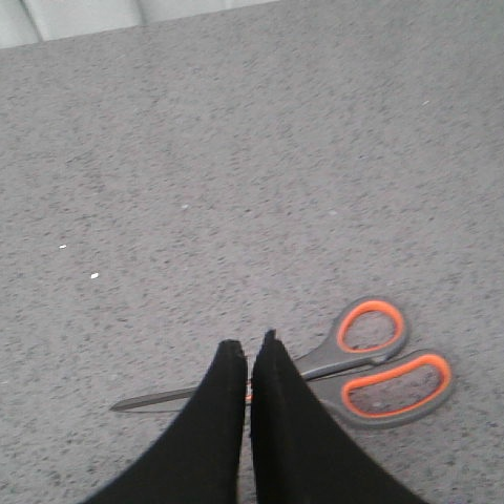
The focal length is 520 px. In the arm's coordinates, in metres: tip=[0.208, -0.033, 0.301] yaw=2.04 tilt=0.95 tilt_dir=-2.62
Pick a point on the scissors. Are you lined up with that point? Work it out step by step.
Scissors: at (331, 372)
Where the gripper would land, going straight down: (264, 497)
Error right in the image ≈ 0.040 m
Error up in the image ≈ 0.066 m
Image right, in the arm's axes = (cos(yaw), sin(yaw)) = (cos(2.04), sin(2.04)) = (-0.452, 0.892)
Image up, in the arm's axes = (-sin(yaw), cos(yaw)) = (-0.892, -0.452)
Move = error right * image right + error up * image up = 0.040 * (-0.452, 0.892) + 0.066 * (-0.892, -0.452) = (-0.077, 0.006) m
Goal = tip + move = (0.208, -0.033) + (-0.077, 0.006) = (0.131, -0.027) m
Distance to move = sqrt((-0.077)^2 + 0.006^2) = 0.077 m
Lined up (within 0.02 m)? 0.077 >= 0.02, so no
